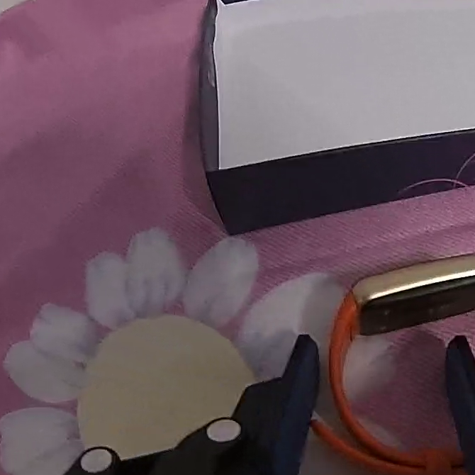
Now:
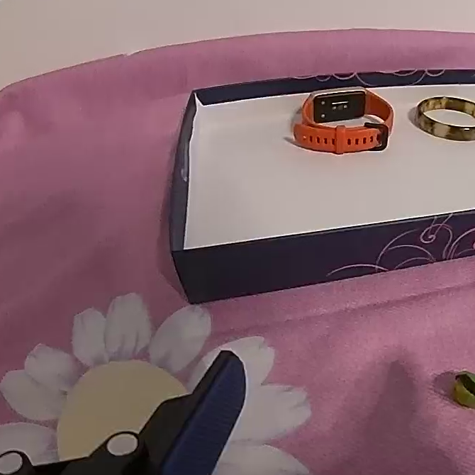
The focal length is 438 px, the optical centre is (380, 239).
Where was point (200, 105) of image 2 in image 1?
[222, 4]
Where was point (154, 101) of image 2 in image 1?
[166, 7]
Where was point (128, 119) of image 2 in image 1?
[138, 29]
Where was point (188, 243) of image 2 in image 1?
[224, 162]
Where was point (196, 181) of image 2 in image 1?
[224, 88]
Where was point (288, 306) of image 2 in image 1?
[354, 232]
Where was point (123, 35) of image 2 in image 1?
out of view
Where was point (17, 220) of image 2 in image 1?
[15, 156]
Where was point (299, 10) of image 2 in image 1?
out of view
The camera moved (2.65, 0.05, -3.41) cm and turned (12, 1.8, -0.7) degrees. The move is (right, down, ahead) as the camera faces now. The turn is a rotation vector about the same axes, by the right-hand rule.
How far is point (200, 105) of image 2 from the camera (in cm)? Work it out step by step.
Same point in image 1: (222, 4)
Lens distortion: too large to triangulate
Depth by eye ≈ 30.2 cm
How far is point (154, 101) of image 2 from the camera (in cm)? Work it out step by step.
Same point in image 1: (166, 7)
Lens distortion: too large to triangulate
Depth by eye ≈ 35.6 cm
